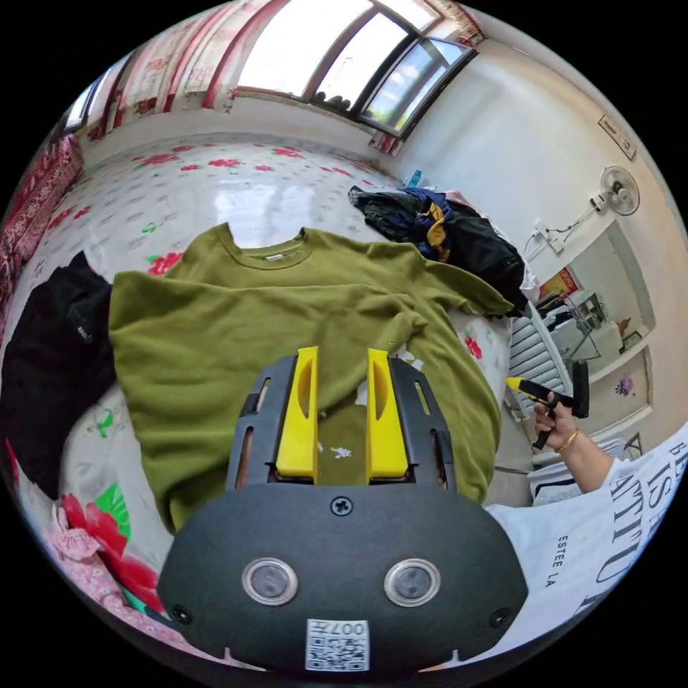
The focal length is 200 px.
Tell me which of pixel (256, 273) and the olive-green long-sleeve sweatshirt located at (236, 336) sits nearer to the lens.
The olive-green long-sleeve sweatshirt located at (236, 336) is in front.
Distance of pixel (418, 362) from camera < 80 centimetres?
Yep.
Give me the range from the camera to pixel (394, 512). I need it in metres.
The depth is 0.044 metres.
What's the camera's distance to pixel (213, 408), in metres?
Depth: 0.235 metres.
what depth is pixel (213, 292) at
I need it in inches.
12.3 inches from the camera.
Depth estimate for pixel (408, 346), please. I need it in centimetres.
About 48.8 centimetres.
